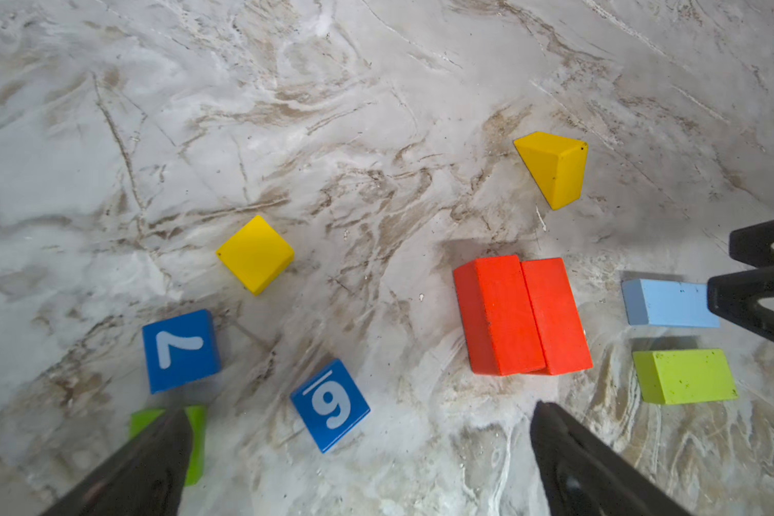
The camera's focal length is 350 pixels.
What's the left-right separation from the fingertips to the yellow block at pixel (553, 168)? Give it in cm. right: 13.6cm
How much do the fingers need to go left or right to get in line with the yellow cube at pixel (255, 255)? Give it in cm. left: 5.7cm
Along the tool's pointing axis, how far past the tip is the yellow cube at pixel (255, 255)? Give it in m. roughly 0.102m
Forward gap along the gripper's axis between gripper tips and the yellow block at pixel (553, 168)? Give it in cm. roughly 17.4cm
